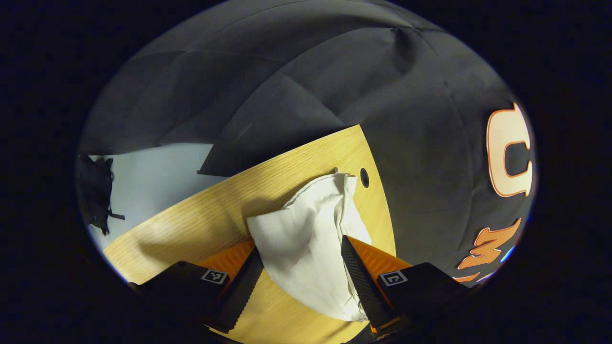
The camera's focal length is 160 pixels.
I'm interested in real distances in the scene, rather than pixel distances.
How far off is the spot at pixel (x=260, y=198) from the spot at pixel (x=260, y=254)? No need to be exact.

~74 millimeters

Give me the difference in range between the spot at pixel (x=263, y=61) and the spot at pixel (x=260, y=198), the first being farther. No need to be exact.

About 78 millimeters further away.

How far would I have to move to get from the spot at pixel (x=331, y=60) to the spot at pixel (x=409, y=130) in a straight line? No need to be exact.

About 313 millimeters apart.

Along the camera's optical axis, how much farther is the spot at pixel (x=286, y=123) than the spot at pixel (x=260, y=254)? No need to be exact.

353 millimeters farther.

